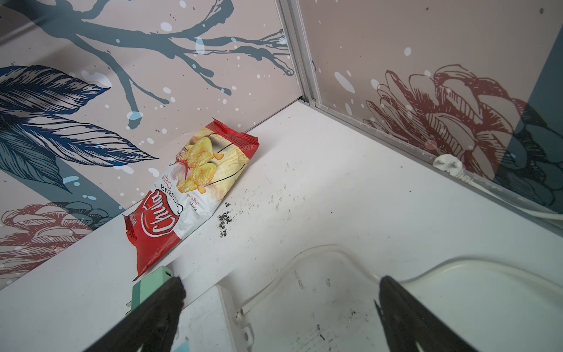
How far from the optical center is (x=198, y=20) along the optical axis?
0.406 meters

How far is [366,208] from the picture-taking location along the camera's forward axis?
0.849 ft

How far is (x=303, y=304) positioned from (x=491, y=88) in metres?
0.294

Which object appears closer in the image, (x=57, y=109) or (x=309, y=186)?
(x=309, y=186)

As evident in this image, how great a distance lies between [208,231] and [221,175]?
0.297 feet

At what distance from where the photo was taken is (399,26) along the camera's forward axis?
25.5cm

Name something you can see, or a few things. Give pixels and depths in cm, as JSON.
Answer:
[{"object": "long power strip", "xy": [213, 320], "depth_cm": 20.2}]

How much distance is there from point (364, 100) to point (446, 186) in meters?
0.222

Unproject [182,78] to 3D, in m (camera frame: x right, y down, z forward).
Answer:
(-0.219, -0.197, 0.441)

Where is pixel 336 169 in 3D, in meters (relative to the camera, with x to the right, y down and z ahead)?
(0.090, -0.004, 0.321)

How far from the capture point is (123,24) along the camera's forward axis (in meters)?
0.365

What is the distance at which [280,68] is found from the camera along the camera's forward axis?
1.694 feet

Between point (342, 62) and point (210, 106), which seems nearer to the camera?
point (342, 62)

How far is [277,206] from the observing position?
0.313 metres

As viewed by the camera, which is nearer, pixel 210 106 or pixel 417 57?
pixel 417 57

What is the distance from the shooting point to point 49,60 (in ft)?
1.142

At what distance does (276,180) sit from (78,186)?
46.3cm

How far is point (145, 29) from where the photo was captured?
0.380 meters
